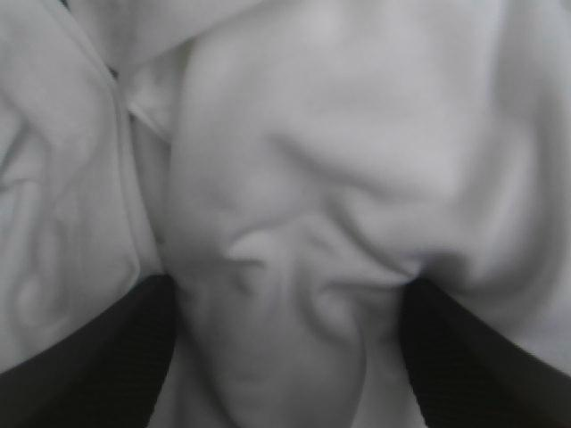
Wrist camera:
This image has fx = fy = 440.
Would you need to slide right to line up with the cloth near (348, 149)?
yes
